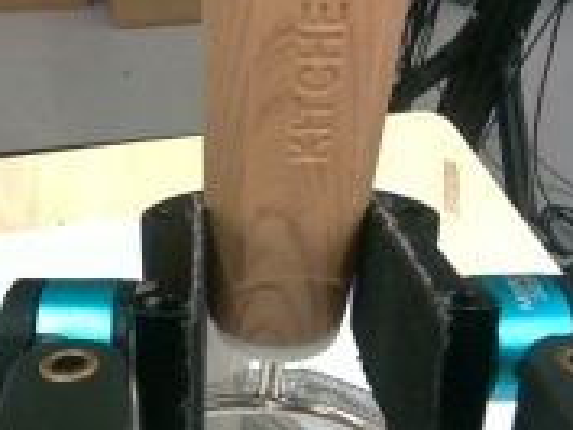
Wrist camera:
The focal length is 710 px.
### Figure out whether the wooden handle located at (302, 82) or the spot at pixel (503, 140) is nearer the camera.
the wooden handle located at (302, 82)

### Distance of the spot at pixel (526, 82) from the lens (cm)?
194.5 cm

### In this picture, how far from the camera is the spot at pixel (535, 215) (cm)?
153.4 cm

